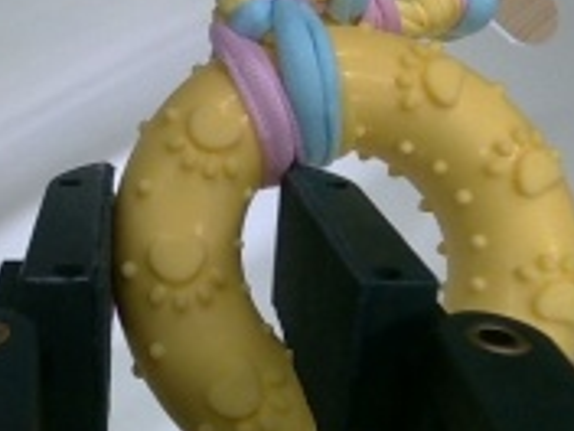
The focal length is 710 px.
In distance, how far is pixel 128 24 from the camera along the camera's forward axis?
30.6cm

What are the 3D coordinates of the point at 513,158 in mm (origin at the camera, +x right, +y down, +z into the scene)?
(27, -7, 94)

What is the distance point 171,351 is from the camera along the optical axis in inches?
3.20

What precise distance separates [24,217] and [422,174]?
229 millimetres

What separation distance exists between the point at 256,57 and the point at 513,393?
0.149 ft

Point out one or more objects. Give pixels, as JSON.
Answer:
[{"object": "yellow rubber ring toy", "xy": [181, 262]}]

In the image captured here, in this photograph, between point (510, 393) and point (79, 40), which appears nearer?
point (510, 393)

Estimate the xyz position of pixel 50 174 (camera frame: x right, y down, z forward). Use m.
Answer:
(-0.103, -0.018, 0.296)

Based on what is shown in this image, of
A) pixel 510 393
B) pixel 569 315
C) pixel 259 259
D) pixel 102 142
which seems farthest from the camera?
pixel 102 142

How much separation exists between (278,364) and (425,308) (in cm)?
2.1

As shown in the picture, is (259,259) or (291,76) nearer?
(291,76)

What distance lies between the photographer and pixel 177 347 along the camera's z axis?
8.1 centimetres

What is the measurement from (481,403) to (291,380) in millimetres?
28

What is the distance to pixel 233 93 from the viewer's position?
0.09 metres

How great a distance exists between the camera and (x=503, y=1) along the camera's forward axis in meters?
0.41

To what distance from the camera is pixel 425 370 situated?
7.6cm

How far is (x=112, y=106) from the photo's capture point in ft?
1.03

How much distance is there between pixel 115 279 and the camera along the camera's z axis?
0.08 m
